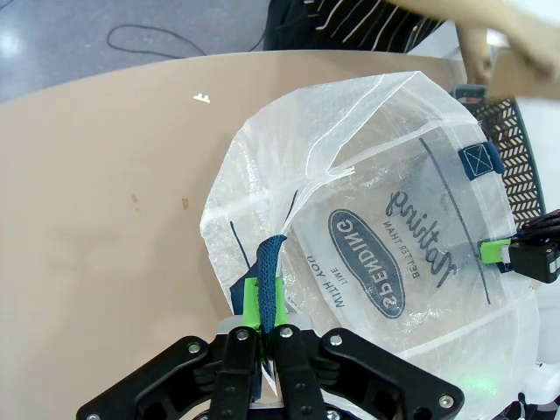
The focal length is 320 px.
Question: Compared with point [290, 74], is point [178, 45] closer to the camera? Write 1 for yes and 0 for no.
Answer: 0

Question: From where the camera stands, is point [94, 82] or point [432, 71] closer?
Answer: point [94, 82]

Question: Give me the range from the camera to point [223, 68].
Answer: 0.386m

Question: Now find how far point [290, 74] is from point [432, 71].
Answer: 0.316m

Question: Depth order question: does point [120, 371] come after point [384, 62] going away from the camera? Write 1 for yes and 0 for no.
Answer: 0

